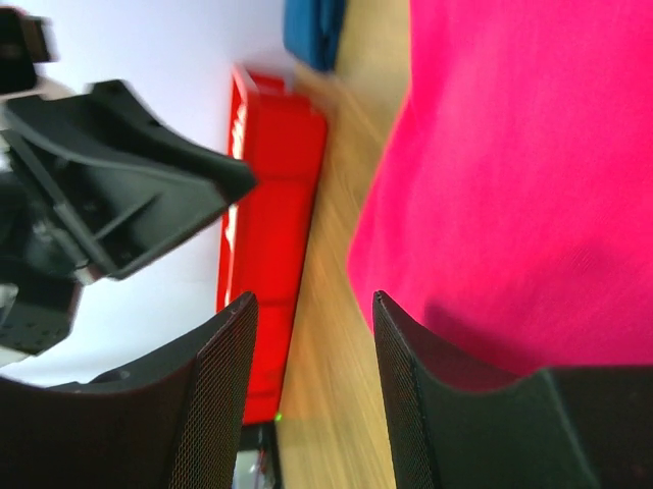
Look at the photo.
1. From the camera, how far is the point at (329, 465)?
about 33.0cm
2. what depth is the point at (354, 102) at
about 31.3cm
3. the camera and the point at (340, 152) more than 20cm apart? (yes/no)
yes
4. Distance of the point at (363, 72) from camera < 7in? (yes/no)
no
